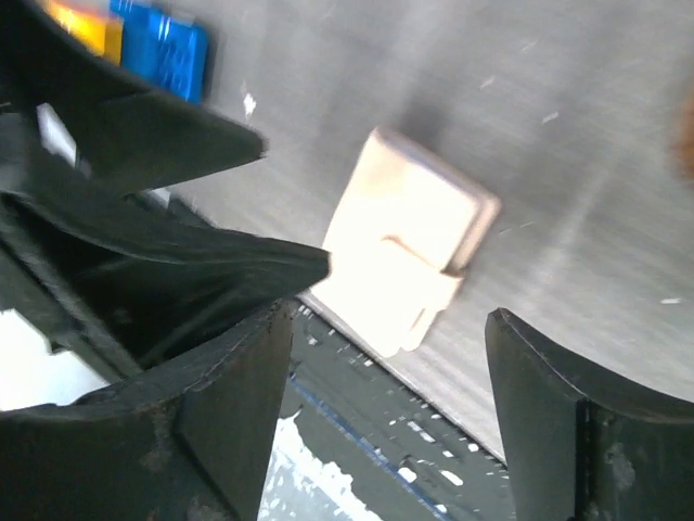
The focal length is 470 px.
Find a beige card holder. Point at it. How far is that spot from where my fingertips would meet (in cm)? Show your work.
Where the fingertips would meet: pixel (387, 315), depth ≈ 14.9 cm
Beige card holder: pixel (415, 214), depth ≈ 23.5 cm
Forward = object depth − fingertip depth = 23.5 − 14.9 = 8.6 cm
Right of the fingertips ≈ 1.2 cm
Down from the fingertips ≈ -4.1 cm
Distance = √(forward² + right² + down²) = √(8.6² + 1.2² + (-4.1)²) = 9.6 cm
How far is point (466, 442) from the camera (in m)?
0.276
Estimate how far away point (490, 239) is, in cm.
23.9
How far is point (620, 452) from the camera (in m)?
0.061
